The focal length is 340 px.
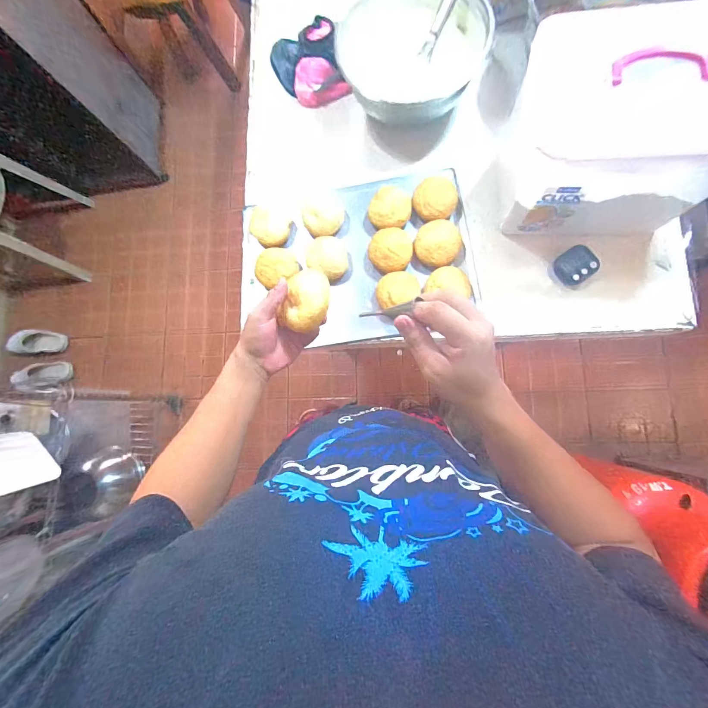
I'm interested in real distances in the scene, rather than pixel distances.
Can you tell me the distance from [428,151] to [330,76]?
0.828 ft

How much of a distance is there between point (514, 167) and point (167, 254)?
4.878 feet

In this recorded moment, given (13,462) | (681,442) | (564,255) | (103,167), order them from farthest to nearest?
1. (103,167)
2. (681,442)
3. (13,462)
4. (564,255)

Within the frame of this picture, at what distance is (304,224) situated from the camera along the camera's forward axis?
70.3 centimetres

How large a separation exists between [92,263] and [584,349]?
215.0 centimetres

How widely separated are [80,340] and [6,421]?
84.8 centimetres

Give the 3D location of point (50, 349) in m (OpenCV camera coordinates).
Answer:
(-1.390, -0.019, 1.571)

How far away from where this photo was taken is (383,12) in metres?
0.607

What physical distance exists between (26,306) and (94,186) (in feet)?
2.189

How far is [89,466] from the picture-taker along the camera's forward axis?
125.8 centimetres

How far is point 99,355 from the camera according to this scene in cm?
159.2

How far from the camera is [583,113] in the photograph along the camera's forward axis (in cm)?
56.3

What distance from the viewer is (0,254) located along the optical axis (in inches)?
58.63

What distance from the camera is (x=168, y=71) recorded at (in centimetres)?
142.6

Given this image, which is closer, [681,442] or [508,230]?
[508,230]

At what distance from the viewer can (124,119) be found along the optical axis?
4.451 feet

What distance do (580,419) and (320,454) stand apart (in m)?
1.260

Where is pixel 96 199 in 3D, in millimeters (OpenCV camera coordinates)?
(-1144, -684, 1524)

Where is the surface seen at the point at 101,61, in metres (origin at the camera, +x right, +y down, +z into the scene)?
(-0.898, -1.041, 1.221)

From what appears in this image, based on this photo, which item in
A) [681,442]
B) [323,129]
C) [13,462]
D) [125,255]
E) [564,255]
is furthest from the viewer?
[125,255]

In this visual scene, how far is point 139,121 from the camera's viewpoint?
4.668 ft

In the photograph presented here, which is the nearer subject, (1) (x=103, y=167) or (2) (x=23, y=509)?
(2) (x=23, y=509)

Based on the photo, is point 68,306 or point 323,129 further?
point 68,306
